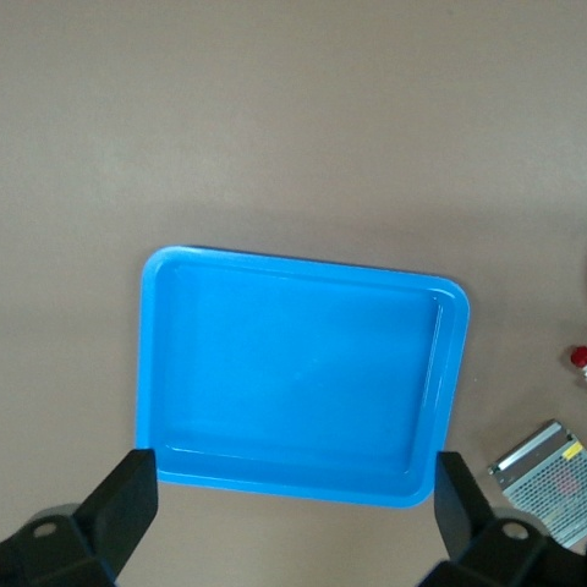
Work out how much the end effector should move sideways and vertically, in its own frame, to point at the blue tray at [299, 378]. 0.8 in left, 2.3 in down.
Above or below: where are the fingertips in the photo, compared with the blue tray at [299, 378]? Below.
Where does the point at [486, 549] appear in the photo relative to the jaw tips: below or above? Below.
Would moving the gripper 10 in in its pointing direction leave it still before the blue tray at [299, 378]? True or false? True.
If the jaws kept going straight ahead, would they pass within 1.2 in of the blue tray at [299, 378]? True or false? False.
